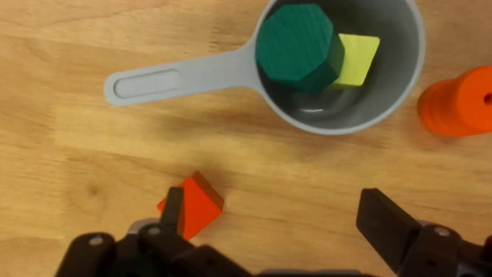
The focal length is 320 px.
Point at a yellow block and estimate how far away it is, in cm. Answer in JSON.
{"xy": [358, 57], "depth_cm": 18.5}
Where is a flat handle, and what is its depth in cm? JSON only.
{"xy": [191, 77], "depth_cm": 17.6}
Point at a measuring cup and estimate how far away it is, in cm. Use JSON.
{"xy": [385, 88], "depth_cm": 18.5}
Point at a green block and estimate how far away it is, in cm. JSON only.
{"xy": [294, 41], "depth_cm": 15.8}
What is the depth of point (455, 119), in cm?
18.9
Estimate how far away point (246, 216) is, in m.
0.244
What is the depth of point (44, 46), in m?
0.241
